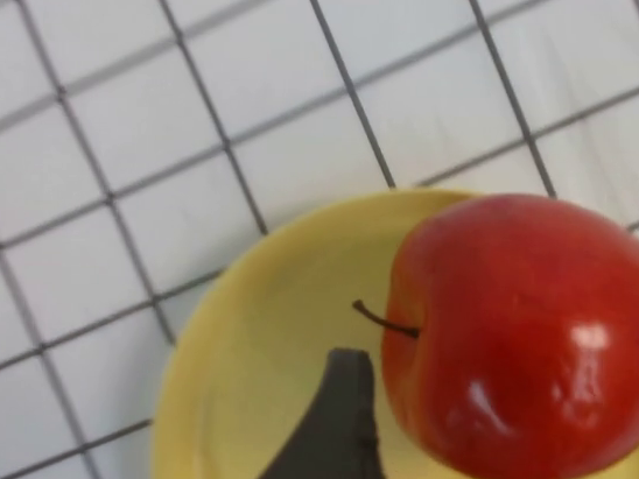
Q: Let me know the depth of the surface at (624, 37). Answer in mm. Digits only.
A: 232
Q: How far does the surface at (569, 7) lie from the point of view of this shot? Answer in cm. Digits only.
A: 23.4
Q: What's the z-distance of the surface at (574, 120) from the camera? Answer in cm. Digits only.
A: 23.5
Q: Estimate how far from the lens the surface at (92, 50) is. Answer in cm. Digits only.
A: 25.9
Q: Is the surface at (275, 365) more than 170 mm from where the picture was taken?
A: yes
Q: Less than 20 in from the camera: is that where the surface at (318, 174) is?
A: yes
